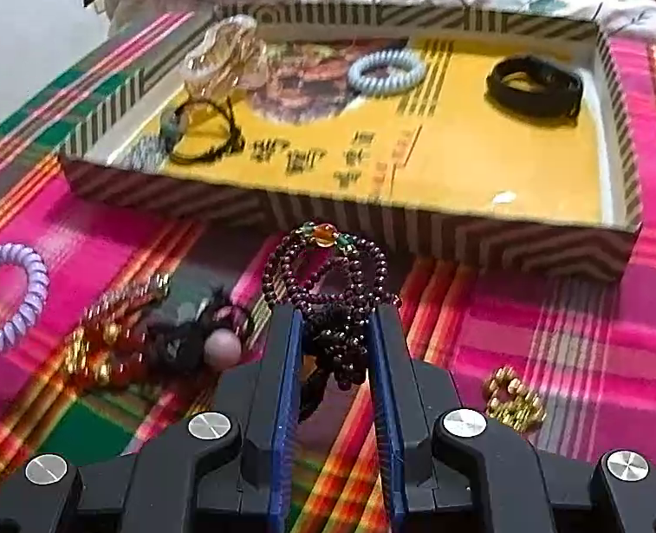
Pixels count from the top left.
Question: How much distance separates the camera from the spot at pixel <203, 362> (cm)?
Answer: 20.6 centimetres or so.

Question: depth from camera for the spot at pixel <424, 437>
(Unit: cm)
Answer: It's roughly 7.7 centimetres from the lens.

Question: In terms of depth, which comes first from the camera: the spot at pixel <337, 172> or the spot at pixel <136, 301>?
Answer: Should be the spot at pixel <136, 301>.

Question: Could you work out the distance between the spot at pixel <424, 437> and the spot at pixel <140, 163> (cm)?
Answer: 30.1 centimetres or so.

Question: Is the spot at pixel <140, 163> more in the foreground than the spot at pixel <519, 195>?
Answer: No

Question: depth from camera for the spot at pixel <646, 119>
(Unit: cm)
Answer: Somewhere near 30.1 centimetres.

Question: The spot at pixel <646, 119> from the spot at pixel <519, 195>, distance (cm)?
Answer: Around 13.2 centimetres.

